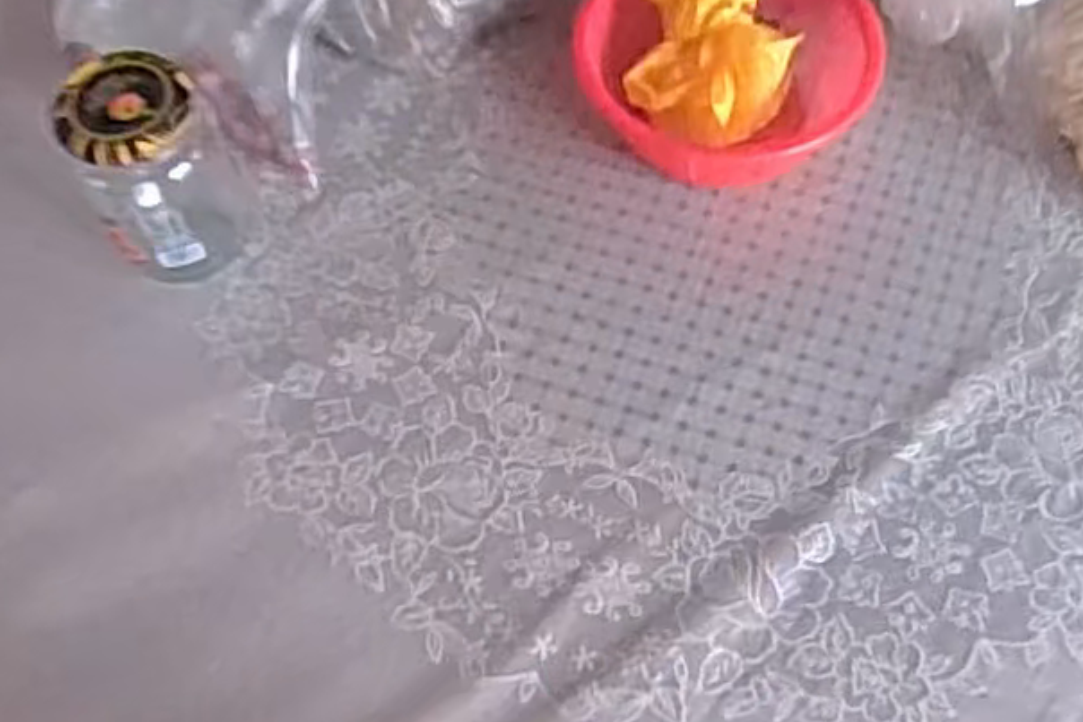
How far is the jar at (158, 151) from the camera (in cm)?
66.0
